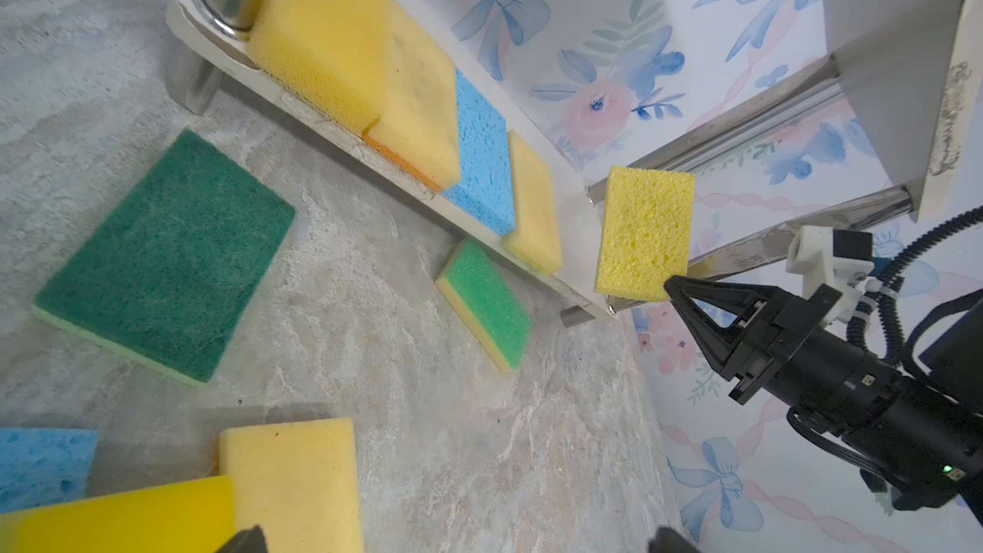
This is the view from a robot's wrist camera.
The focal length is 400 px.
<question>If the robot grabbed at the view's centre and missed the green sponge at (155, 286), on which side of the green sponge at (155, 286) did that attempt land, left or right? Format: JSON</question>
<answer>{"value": "right"}</answer>
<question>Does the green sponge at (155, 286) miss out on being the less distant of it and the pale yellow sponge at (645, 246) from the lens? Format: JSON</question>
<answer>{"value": "no"}</answer>
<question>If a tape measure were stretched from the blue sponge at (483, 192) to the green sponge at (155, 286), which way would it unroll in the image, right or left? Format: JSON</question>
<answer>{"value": "left"}</answer>
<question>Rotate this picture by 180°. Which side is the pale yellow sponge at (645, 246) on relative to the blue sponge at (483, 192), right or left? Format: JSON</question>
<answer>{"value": "left"}</answer>
